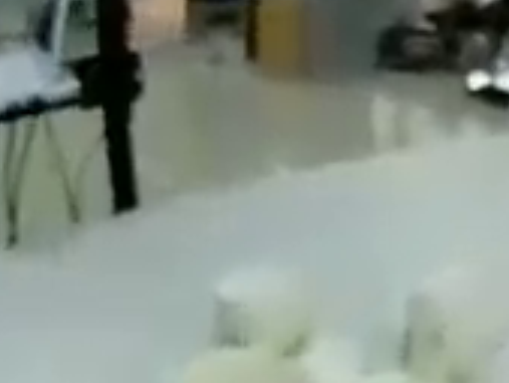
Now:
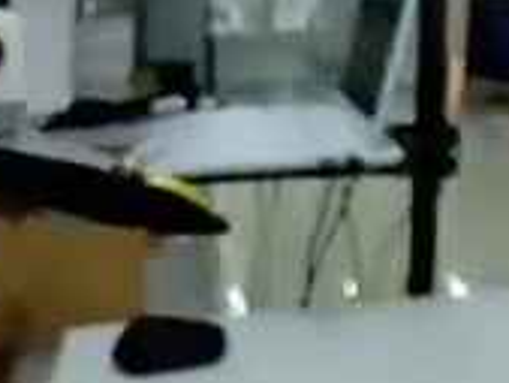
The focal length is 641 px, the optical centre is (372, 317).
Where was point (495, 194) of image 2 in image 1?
[222, 112]
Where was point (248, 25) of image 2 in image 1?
out of view
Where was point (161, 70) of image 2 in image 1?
out of view
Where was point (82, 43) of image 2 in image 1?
out of view
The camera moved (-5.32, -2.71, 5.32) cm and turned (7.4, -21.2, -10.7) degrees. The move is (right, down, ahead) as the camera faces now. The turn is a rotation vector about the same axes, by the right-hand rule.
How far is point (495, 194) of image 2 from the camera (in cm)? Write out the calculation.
In image 1: (222, 112)
Lens distortion: too large to triangulate
Depth by eye ~ 426.5 cm
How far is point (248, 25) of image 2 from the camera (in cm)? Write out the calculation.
In image 1: out of view, so can't triangulate
Depth by eye ~ 561.5 cm
